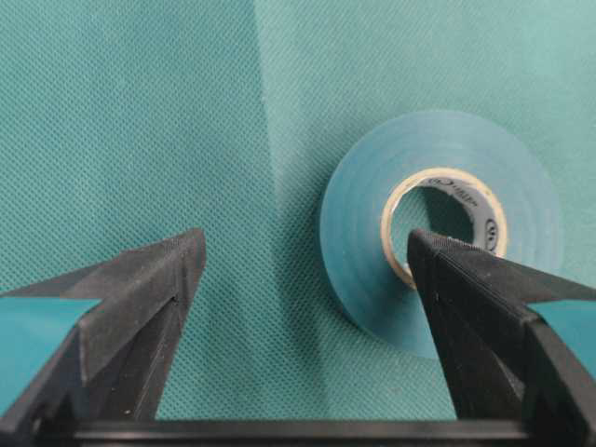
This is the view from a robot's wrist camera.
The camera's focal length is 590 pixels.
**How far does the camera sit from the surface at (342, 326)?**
7.1 inches.

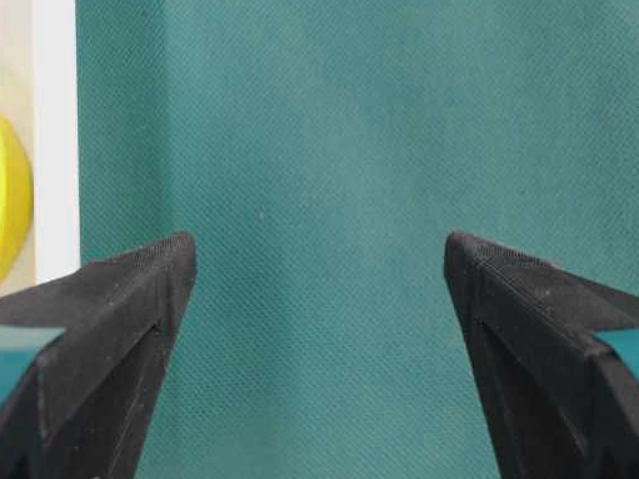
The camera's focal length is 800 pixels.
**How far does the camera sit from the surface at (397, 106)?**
8.9 inches.

